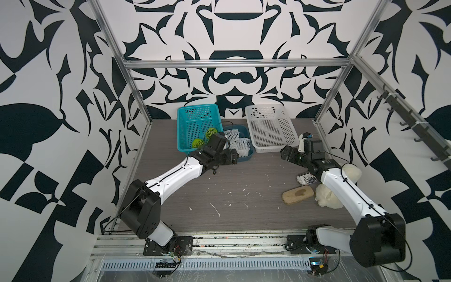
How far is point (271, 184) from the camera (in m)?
0.943
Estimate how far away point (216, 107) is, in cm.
115.9
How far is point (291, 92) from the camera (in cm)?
112.7
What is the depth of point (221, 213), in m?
0.848
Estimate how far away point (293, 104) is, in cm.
118.6
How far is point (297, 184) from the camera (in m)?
0.933
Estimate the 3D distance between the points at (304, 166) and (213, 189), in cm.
45.5
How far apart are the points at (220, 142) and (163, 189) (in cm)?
27.0
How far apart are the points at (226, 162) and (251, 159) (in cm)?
30.5
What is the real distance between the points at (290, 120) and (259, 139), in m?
0.219
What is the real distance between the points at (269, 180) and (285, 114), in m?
0.458
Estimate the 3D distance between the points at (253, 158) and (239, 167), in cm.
9.7
